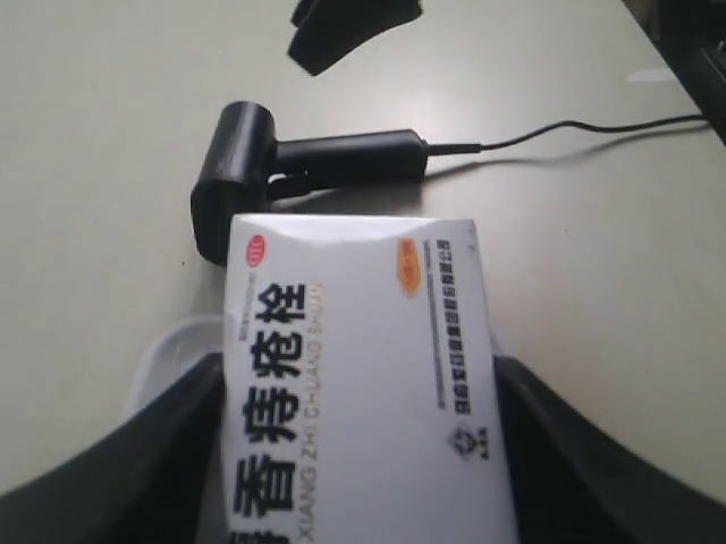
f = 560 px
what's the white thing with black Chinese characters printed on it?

a medicine box

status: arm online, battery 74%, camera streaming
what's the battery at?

74%

How far off is the box at [356, 375] from whoever took this picture in metres? A rough figure will do.

approximately 0.10 m

Tell me the distance from the camera to the surface at [329, 180]. (in metres) A rough figure will do.

approximately 0.38 m

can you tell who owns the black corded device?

Can't tell from the photo.

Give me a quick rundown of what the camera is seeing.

A white box with black Chinese lettering is close to the camera, between dark blurry shapes at the lower edges. Behind it, a black handheld device with a cable lies on a pale surface. Part of another black object shows near the top.

Does the surface at [193, 263] sit beyond the 0.2 m mark from the camera? Reply YES or NO.

YES

Camera distance of the scanner at [305, 159] in metres? A rough figure will do.

approximately 0.37 m

